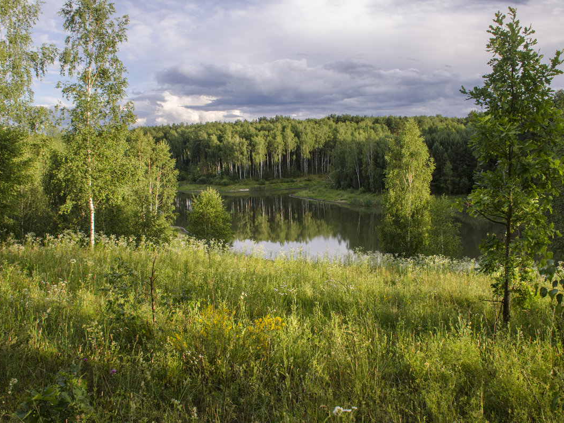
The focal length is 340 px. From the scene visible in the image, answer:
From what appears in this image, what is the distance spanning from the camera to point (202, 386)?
283cm

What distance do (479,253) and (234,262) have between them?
78.5ft

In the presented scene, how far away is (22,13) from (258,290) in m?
16.0

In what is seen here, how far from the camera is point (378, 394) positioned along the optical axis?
2638 millimetres

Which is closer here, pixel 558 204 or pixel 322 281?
pixel 322 281

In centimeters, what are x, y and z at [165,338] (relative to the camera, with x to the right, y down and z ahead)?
(-114, 125, 336)

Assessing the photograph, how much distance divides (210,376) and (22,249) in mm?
7145

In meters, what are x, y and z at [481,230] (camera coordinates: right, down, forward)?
(20.71, 2.00, 34.09)

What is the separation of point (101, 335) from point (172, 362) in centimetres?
75

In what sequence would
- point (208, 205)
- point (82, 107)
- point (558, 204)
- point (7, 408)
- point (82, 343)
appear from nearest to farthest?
1. point (7, 408)
2. point (82, 343)
3. point (82, 107)
4. point (558, 204)
5. point (208, 205)

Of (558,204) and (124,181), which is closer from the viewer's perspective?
(124,181)

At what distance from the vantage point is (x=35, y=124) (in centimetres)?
1482

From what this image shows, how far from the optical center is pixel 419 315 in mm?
4364

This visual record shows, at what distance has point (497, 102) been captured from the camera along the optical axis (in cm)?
392

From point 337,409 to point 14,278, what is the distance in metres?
5.55

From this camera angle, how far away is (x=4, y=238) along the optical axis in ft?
55.9

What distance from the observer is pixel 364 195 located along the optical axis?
60.4m

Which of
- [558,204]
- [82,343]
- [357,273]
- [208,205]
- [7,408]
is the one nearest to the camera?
[7,408]

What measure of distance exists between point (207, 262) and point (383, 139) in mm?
61291

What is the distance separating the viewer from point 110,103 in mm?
13827

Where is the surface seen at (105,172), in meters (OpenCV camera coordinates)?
(-6.91, -1.52, 13.53)

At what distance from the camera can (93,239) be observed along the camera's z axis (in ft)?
41.9
